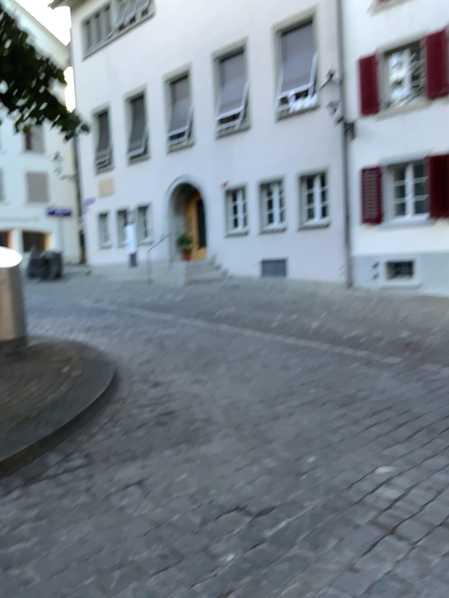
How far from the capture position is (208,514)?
235 cm

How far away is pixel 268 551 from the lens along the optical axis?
210 cm

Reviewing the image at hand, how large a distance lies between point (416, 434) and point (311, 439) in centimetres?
76

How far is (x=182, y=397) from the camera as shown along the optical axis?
13.2ft

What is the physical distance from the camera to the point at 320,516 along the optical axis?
92.7 inches

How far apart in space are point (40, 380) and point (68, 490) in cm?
181

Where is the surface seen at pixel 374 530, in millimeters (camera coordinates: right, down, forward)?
(674, 1064, 2254)

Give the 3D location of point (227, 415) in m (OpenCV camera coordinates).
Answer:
(0.02, 0.89, 3.64)

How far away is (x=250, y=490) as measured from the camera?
258 cm

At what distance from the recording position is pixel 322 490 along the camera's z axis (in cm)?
260

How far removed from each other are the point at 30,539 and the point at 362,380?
132 inches

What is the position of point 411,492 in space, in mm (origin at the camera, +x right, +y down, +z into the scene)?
(976, 1041, 2615)

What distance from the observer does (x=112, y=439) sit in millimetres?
3143

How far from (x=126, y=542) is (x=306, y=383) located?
270 cm

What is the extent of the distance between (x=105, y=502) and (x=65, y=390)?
158 centimetres

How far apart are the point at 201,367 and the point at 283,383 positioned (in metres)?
0.88

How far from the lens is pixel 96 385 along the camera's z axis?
403 cm

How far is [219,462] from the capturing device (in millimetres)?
2883
